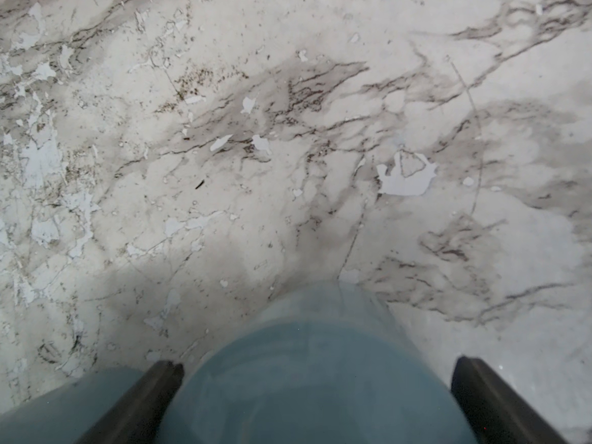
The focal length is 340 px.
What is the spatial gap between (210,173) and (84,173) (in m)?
0.07

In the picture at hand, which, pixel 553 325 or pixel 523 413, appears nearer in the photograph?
pixel 523 413

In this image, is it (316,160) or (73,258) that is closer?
(316,160)

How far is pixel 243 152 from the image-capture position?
165 millimetres

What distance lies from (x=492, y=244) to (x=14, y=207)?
0.24 m

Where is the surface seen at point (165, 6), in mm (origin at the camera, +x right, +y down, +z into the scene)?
(-69, -108, 176)

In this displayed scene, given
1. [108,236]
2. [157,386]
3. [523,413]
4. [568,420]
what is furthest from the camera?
[108,236]

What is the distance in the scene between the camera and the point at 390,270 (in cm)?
15.0

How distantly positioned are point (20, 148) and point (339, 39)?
18.0cm

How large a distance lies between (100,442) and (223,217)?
0.10 m

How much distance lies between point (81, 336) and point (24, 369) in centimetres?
3.5

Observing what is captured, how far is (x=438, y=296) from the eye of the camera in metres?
0.15

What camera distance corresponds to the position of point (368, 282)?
0.15 metres

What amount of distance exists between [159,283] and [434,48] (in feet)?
0.55

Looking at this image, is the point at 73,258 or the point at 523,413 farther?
the point at 73,258

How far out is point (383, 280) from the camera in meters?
0.15

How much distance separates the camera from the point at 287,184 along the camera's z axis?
0.16m

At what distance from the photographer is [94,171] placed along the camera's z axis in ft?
0.59

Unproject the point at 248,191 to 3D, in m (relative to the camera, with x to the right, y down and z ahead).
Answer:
(-0.022, -0.014, 0.164)

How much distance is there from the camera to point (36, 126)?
0.19m

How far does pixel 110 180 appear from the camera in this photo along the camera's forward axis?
0.18m

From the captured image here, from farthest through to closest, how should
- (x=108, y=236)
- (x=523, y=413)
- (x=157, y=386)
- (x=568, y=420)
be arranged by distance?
(x=108, y=236), (x=568, y=420), (x=157, y=386), (x=523, y=413)

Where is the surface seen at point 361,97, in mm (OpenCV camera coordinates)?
(31, -55, 155)
